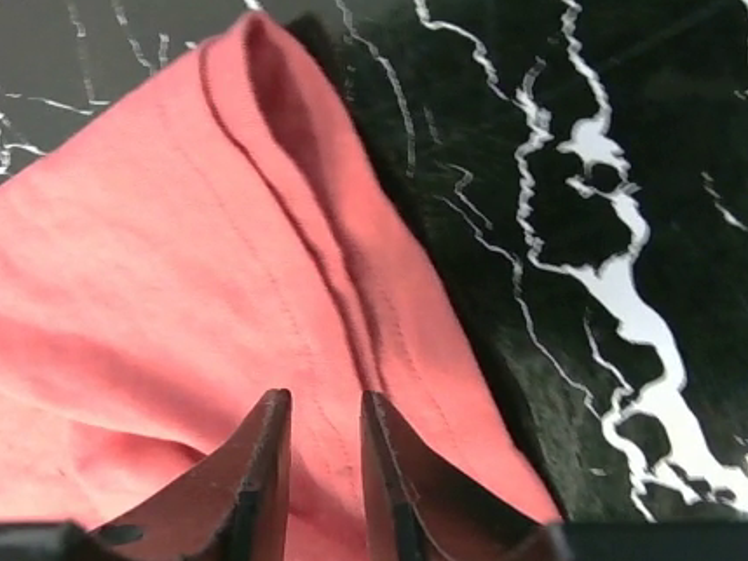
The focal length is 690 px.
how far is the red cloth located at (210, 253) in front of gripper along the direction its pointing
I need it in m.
Approx. 0.04 meters.
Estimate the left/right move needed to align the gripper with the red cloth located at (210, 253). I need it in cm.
3 centimeters left.
